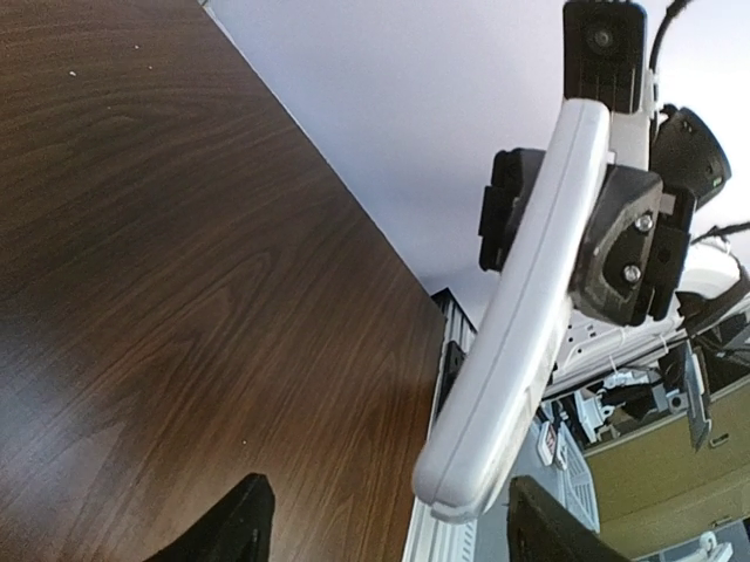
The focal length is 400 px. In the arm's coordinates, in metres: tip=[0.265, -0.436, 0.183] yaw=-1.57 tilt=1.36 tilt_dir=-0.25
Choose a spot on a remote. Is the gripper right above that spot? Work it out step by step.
Remote: pixel (516, 316)
Going straight down, the gripper lands at: (389, 497)
Gap right in the image: about -0.011 m, ignoring height (the point only appears right of the landing spot because of the viewpoint)
Gap up in the image: about 0.027 m
Image right, in the arm's axes = (cos(yaw), sin(yaw)) = (cos(-1.57), sin(-1.57)) = (0.001, -1.000)
Image up, in the arm's axes = (-sin(yaw), cos(yaw)) = (1.000, 0.001)
Move = gap right * image right + gap up * image up = -0.011 * (0.001, -1.000) + 0.027 * (1.000, 0.001) = (0.027, 0.011) m
New position = tip + move = (0.265, -0.436) + (0.027, 0.011) = (0.292, -0.425) m
Length of the move = sqrt(0.027^2 + 0.011^2) = 0.029 m
Lined up (within 0.02 m)? 0.029 >= 0.02, so no
